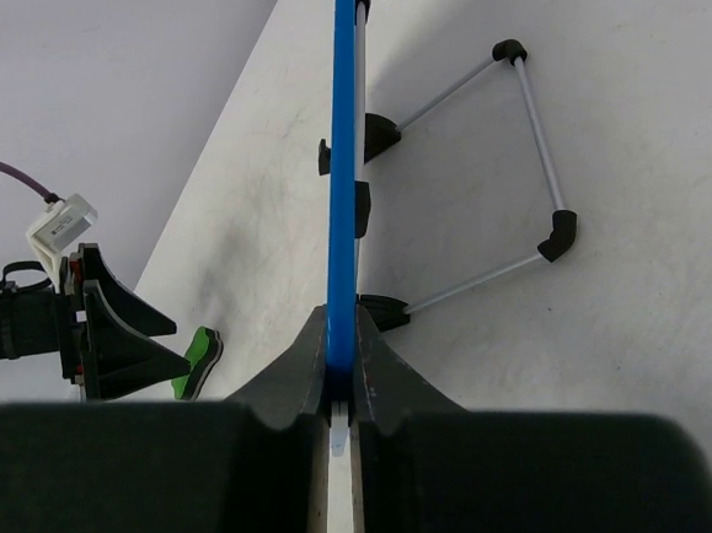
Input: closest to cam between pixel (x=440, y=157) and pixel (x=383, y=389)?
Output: pixel (x=383, y=389)
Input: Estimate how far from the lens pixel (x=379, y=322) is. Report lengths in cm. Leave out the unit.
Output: 29.6
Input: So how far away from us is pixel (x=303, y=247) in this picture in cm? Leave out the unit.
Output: 41.5
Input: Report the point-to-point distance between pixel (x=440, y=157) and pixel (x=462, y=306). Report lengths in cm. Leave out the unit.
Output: 10.9
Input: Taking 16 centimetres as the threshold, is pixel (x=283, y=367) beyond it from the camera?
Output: No
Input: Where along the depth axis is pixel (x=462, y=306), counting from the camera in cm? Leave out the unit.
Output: 26.7
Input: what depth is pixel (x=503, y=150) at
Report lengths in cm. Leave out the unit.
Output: 28.0
